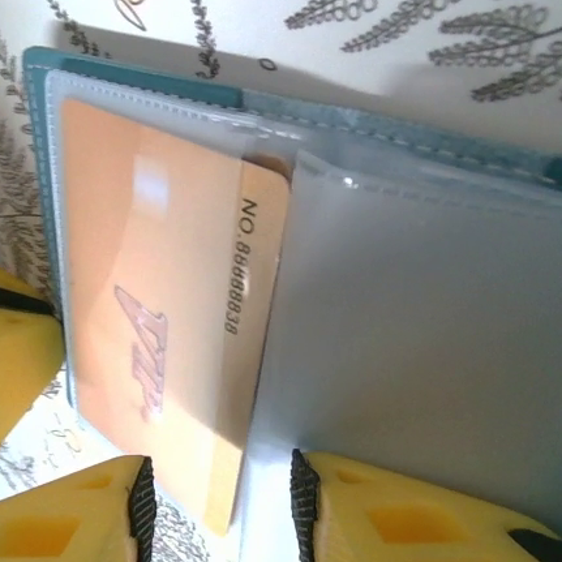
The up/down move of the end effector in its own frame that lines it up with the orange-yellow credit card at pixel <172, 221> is 4.4 cm up.
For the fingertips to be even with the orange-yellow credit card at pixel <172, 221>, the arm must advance 1.7 cm.
